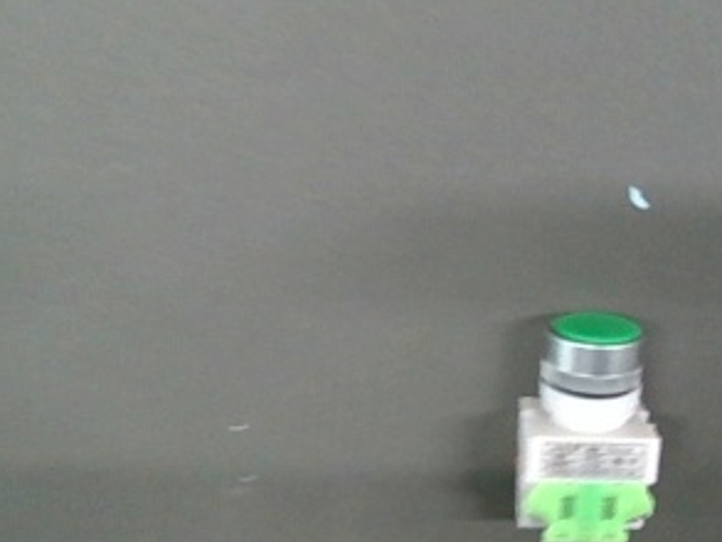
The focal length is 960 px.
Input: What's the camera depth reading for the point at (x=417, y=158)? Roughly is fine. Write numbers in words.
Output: ten inches
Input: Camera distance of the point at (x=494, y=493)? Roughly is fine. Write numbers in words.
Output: eleven inches
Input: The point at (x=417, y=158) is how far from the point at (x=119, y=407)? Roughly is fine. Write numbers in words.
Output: five inches
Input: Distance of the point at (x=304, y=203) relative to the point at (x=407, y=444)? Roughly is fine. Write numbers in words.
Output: three inches
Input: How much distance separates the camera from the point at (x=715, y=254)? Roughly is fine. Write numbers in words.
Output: eleven inches
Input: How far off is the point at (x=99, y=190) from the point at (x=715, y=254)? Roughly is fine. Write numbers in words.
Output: seven inches
